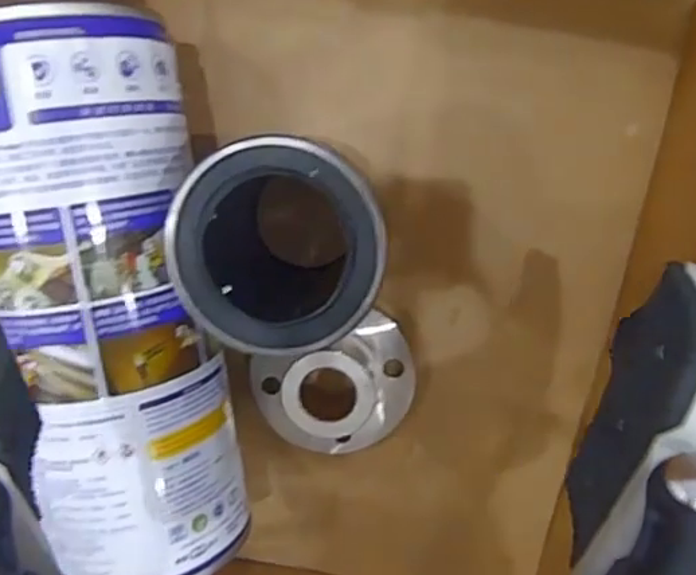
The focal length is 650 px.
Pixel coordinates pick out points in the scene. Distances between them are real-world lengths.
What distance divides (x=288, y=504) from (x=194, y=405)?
8.0 cm

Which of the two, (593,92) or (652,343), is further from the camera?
(593,92)

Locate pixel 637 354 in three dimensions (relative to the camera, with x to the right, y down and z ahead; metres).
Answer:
(0.044, 0.010, 0.100)

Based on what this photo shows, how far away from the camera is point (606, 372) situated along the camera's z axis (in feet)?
0.712

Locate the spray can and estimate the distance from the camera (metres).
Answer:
(81, 242), 0.154 metres

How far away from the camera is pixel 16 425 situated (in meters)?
0.100

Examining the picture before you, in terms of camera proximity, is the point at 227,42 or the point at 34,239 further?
the point at 227,42

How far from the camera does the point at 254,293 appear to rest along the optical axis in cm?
17.1

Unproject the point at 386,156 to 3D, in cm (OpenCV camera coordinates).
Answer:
(1.1, -4.2, 20.6)

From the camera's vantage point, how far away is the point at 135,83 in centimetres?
15.7

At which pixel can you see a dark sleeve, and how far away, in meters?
(281, 247), 0.214 meters

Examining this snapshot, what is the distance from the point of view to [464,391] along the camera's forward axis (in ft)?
0.735

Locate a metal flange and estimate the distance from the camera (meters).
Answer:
(332, 390), 0.215 meters

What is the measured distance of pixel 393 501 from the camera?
0.234m

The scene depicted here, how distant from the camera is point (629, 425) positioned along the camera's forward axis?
91 mm

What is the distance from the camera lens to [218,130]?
20.6 cm

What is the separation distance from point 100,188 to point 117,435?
0.063 meters

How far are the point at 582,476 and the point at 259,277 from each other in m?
0.114

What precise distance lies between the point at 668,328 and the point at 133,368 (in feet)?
0.408
